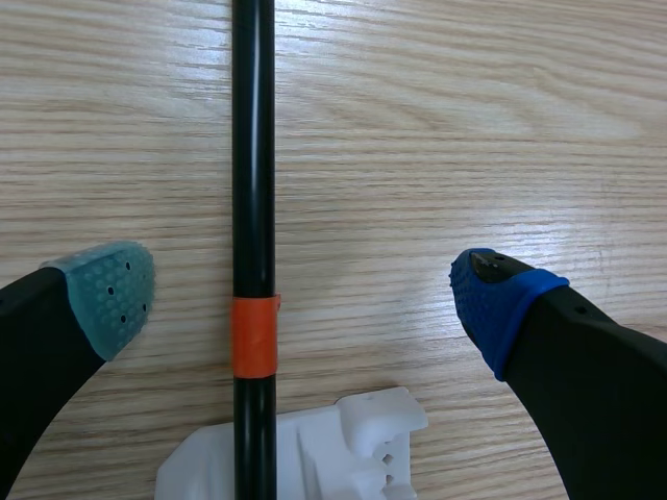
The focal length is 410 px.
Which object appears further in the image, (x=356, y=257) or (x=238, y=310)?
(x=356, y=257)

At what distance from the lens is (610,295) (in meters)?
0.181

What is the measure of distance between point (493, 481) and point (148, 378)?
146 mm

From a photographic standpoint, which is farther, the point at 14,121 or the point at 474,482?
the point at 474,482

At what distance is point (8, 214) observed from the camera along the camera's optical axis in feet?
0.378

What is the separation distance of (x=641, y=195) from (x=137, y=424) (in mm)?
223

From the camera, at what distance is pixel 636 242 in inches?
7.19

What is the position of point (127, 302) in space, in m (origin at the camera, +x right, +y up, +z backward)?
(-0.055, -0.014, -0.104)

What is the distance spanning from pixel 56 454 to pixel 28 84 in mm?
111

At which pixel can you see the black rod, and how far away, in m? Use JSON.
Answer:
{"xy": [252, 157], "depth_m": 0.115}

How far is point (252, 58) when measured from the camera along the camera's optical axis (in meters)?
0.118

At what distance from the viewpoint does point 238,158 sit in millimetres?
116

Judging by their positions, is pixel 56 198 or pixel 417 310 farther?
pixel 417 310

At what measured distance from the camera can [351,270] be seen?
0.481 feet

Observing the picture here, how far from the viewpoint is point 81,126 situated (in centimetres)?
11.8

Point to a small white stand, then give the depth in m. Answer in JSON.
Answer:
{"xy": [344, 447], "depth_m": 0.132}

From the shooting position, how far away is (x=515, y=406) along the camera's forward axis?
17.2cm

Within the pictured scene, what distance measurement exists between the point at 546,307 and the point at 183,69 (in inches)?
4.71

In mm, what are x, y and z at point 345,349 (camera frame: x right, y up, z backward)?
(2, -37, -149)
